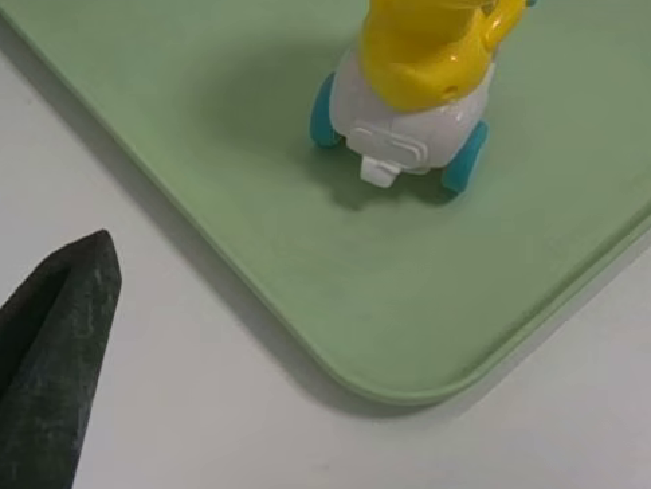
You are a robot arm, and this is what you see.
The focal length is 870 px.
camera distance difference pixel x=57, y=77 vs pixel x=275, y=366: 5.3 cm
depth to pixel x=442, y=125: 27.0 cm
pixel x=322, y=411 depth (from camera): 26.2 cm
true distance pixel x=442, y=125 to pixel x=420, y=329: 6.4 cm
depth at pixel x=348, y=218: 29.3 cm
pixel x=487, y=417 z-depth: 26.1 cm
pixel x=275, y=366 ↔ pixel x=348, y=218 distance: 5.8 cm
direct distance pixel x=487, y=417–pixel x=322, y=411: 5.1 cm
